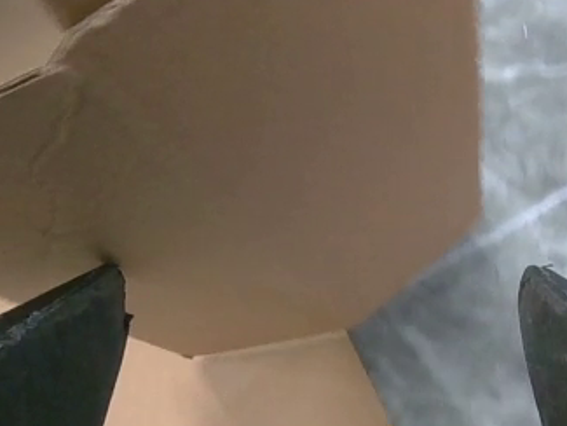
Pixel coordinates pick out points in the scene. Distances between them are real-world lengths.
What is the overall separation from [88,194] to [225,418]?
0.178 m

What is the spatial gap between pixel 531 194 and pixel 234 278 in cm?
15.1

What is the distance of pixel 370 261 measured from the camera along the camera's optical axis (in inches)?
8.82

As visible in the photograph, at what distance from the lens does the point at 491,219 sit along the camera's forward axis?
0.282 meters

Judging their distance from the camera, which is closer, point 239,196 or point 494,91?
point 239,196

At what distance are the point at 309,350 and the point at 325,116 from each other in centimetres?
16.2

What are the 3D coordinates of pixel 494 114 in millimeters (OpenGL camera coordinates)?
(92, 43, -293)

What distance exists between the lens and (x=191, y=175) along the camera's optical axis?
0.131 m

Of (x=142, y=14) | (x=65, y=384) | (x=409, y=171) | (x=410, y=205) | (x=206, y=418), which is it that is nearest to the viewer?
(x=142, y=14)

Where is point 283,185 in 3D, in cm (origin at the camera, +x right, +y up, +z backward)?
(0.0, 0.6, -15.2)

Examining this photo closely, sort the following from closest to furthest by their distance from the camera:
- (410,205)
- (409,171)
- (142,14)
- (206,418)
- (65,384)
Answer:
(142,14) → (65,384) → (409,171) → (410,205) → (206,418)

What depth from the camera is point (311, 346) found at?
0.278 m

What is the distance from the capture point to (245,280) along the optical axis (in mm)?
196

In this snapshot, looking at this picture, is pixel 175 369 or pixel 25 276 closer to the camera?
pixel 25 276

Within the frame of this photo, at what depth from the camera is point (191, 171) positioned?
0.129 meters

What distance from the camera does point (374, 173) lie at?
16.7 centimetres

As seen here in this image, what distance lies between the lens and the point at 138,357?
29.0 cm

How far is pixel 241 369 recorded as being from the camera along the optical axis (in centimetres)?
28.0

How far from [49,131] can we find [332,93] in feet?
0.166

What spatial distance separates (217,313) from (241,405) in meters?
0.078

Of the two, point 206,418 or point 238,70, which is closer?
point 238,70

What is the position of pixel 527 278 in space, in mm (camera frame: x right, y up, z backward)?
(52, -14, -143)

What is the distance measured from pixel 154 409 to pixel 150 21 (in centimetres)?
22.1
